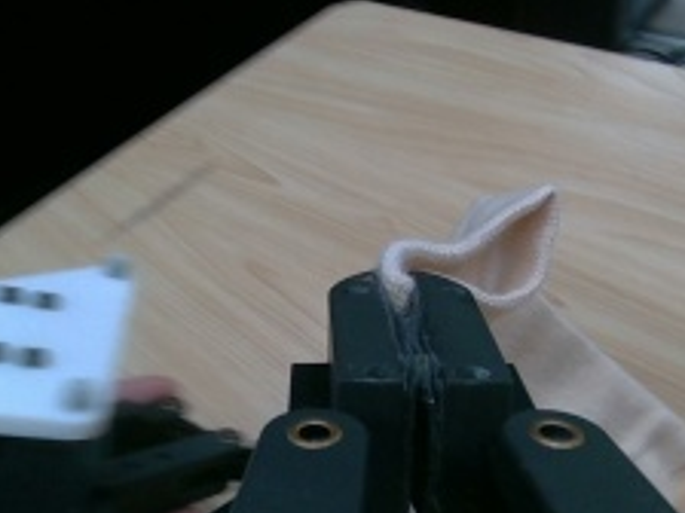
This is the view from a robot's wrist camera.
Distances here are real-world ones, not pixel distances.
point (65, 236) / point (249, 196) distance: 0.11 metres.
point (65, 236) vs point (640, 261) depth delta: 0.10 metres.
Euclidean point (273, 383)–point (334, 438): 0.21 metres.
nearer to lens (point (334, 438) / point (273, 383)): Point (334, 438).
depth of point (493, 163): 0.35 metres.
